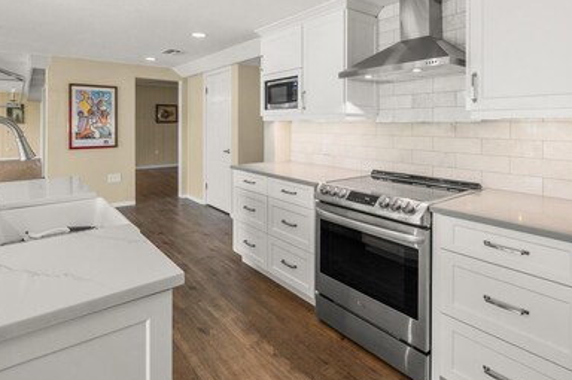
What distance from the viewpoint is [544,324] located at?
1.59 meters

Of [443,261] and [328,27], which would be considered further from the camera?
[328,27]

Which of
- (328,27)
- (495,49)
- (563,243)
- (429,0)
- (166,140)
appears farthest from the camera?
(166,140)

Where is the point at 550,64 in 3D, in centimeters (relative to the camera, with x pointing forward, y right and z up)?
(169, 123, 59)

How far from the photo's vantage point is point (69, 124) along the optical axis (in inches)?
208

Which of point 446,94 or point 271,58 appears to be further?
point 271,58

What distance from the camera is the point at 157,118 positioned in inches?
387

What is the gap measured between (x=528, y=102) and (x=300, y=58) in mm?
1797

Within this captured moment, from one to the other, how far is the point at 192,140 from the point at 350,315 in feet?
15.0

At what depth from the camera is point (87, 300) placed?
87cm

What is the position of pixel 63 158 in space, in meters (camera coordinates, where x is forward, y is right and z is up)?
(5.32, -3.25, 0.49)

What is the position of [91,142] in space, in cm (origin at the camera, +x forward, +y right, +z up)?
(550, -294, 75)

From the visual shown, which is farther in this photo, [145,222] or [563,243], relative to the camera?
[145,222]

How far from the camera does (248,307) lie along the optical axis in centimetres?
282

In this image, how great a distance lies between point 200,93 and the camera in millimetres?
5876

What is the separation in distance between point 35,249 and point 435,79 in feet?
7.99

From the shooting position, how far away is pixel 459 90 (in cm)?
237

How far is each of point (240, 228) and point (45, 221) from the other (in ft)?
6.09

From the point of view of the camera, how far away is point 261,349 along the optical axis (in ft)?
7.69

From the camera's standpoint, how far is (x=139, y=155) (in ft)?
31.9

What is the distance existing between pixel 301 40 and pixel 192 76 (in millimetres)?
3544

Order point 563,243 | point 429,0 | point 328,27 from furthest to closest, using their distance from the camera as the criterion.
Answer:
point 328,27, point 429,0, point 563,243

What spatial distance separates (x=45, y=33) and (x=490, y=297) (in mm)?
4477
